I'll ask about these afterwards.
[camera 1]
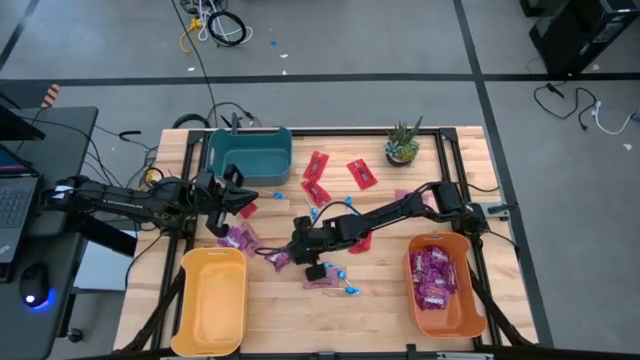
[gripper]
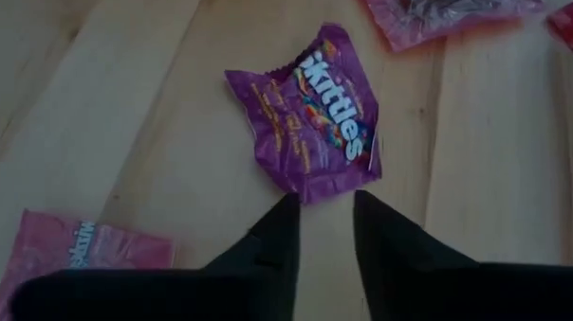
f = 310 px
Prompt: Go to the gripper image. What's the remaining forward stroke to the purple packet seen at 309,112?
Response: 4.7 centimeters

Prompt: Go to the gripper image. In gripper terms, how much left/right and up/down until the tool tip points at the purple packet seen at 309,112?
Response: Left 0.2 centimeters; up 2.2 centimeters

